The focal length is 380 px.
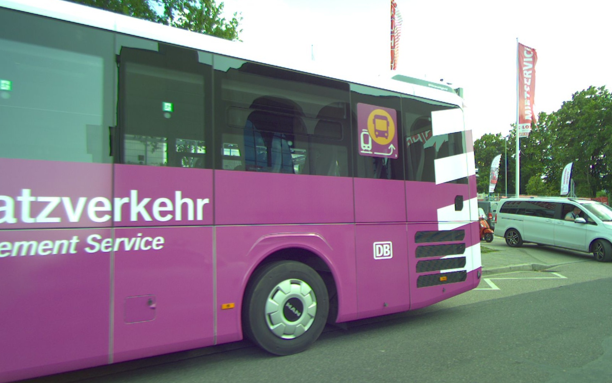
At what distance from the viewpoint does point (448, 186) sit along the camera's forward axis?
530 centimetres

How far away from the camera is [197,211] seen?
3.60 metres

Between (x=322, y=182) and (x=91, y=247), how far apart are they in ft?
7.56

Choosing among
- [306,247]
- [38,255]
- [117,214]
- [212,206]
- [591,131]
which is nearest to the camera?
[38,255]

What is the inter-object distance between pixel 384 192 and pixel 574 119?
78766 millimetres

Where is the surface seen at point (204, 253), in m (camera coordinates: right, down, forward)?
(-0.95, 0.56, 3.60)

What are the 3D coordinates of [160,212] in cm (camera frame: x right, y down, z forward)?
(-131, 19, 348)

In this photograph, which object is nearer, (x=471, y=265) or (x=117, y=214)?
(x=117, y=214)

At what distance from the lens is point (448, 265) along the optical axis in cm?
528

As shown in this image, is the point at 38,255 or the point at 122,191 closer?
the point at 38,255

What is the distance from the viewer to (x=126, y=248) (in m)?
3.30

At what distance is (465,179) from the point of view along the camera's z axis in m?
5.50

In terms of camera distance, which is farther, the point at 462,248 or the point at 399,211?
the point at 462,248

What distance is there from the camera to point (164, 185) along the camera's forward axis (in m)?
3.50

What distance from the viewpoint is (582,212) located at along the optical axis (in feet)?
38.9

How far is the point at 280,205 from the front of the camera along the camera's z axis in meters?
4.05

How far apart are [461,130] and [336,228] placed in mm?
2641

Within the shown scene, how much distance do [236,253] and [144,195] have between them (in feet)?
3.18

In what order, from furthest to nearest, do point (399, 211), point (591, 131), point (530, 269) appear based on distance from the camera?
point (591, 131) → point (530, 269) → point (399, 211)

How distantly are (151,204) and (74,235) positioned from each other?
2.04ft

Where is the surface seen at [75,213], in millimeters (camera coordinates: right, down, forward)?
(-1860, 173, 3159)

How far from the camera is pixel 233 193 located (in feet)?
12.5

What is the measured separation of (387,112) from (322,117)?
178 cm
